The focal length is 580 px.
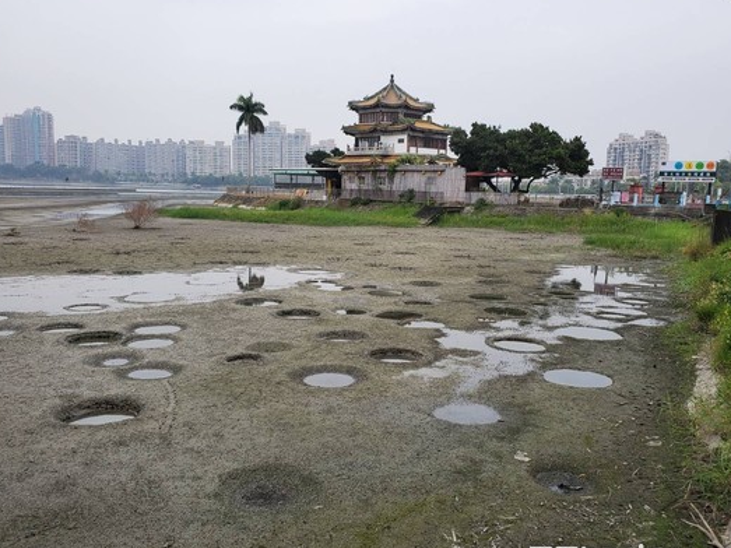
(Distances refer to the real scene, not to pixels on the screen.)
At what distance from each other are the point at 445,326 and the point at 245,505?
7.48 m

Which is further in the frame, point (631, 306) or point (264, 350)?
point (631, 306)

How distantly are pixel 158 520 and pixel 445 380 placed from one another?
471 cm

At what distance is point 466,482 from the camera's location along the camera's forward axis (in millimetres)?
5467

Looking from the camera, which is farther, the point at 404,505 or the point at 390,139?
the point at 390,139

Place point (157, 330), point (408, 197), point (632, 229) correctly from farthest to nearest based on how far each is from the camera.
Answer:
point (408, 197)
point (632, 229)
point (157, 330)

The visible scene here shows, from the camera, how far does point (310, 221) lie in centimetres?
4236

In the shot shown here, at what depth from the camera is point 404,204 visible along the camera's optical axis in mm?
47146

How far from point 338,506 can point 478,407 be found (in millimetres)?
2984

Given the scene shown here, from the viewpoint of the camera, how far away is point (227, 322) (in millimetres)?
11929

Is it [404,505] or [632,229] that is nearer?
[404,505]

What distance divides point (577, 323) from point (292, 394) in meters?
7.21

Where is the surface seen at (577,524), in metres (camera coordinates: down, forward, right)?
(2.05, 4.78, 1.74)

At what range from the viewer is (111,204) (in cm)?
7250

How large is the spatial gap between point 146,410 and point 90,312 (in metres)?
6.47

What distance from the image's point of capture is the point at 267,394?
7.73m

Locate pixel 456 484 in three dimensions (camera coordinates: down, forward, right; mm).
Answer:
(1957, 5440, 845)

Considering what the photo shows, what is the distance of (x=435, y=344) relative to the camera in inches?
414

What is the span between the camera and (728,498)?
4989 millimetres

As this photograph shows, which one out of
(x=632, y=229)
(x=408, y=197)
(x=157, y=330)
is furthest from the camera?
(x=408, y=197)

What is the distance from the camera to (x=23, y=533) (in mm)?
4545

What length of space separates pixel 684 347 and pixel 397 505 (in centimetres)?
742

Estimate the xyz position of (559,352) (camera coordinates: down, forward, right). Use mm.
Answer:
(1361, 10086, 3353)
